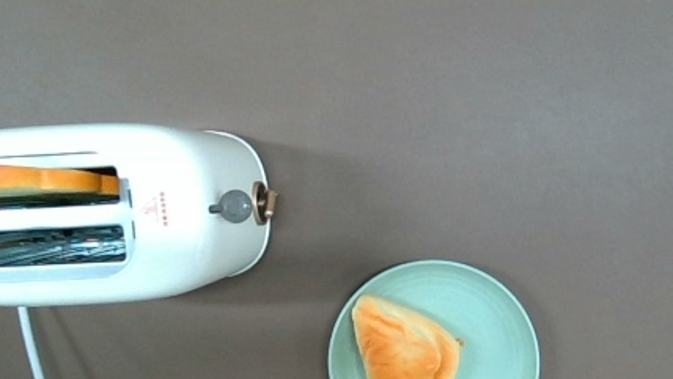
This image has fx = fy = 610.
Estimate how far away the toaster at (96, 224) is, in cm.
43.2
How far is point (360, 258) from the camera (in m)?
0.58
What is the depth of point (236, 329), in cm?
59.7
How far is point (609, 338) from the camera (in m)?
0.59
